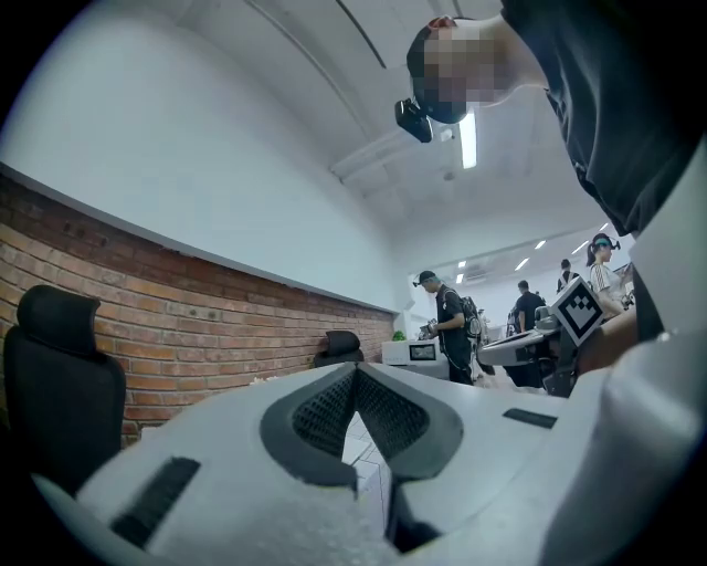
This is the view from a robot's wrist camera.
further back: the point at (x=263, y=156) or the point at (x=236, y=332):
The point at (x=263, y=156)
